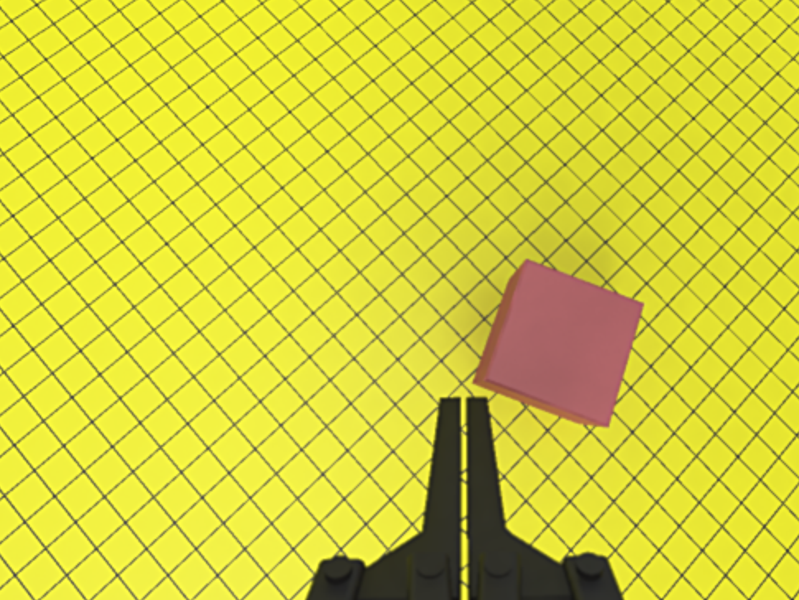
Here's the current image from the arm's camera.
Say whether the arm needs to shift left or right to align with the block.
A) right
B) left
A)
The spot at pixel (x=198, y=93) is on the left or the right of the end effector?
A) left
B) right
A)
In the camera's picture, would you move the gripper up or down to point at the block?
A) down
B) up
B)
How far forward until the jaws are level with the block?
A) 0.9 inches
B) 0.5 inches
B)
